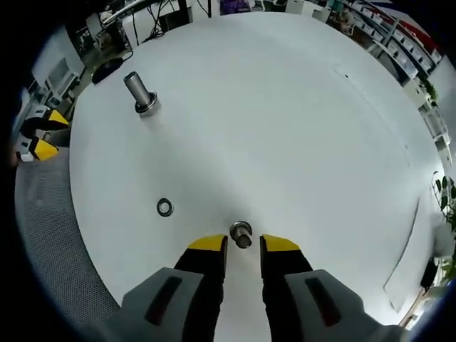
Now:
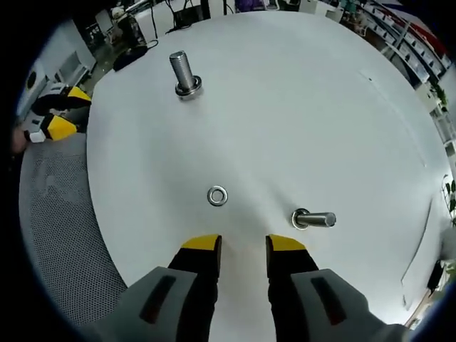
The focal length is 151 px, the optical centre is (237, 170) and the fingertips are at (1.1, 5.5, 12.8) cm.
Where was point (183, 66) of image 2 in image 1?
[137, 85]
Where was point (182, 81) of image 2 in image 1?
[139, 99]
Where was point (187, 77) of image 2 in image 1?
[142, 94]
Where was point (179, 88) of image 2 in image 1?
[138, 104]
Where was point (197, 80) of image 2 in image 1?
[153, 96]
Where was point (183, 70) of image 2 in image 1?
[138, 89]
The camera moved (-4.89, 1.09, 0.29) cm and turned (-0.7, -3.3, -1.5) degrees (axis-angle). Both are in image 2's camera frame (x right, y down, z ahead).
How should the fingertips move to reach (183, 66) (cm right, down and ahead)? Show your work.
Match in image 1: (137, 85)
Lens distortion: too large to triangulate
Estimated depth: about 13.3 cm
Right of the camera: about -6.1 cm
Down from the camera: about -11.8 cm
Offset = (right, down, depth) - fingertips = (-6.1, -11.8, 13.3) - (1.1, 5.5, 12.8) = (-7.2, -17.3, 0.5) cm
Between the fingers? no
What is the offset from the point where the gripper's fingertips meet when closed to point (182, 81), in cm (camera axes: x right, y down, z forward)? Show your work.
Match in image 1: (139, 99)
Lens distortion: too large to triangulate
Estimated depth: about 15.4 cm
Right of the camera: about -6.7 cm
Down from the camera: about -11.0 cm
Offset = (right, down, depth) - fingertips = (-6.7, -11.0, 15.4) - (1.1, 5.5, 12.8) = (-7.8, -16.5, 2.6) cm
Between the fingers? no
